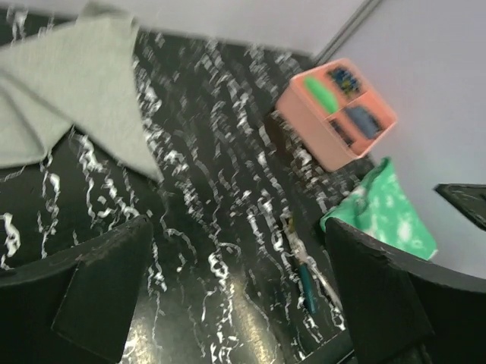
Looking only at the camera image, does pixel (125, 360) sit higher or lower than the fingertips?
lower

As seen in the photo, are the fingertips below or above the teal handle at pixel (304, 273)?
above

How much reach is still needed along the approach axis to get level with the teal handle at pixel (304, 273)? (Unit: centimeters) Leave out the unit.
13.9

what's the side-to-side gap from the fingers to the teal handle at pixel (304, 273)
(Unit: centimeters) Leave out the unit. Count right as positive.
+10.9

